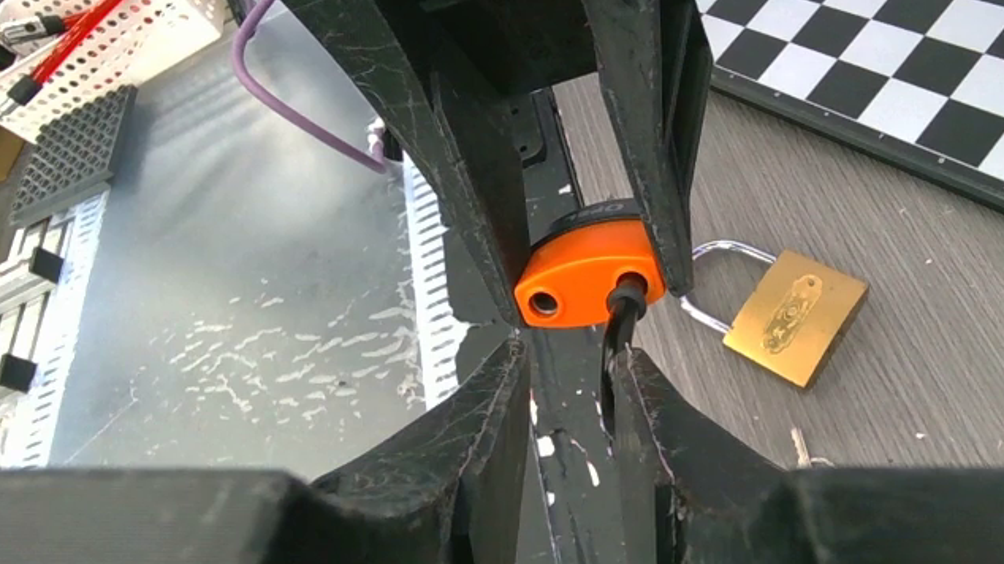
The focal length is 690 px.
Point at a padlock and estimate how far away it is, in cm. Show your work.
Location: (797, 312)
Edges: (740, 352), (790, 252)
Apparent size = √((790 − 740)² + (352 − 252)²) = 112 px
Real size ≈ 6.3 cm
Distance = focal length × real size ÷ apparent size = 690 × 6.3 ÷ 112 = 38.8 cm
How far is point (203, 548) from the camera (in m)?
0.033
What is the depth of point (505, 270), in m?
0.189
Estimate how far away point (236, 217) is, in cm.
58.7
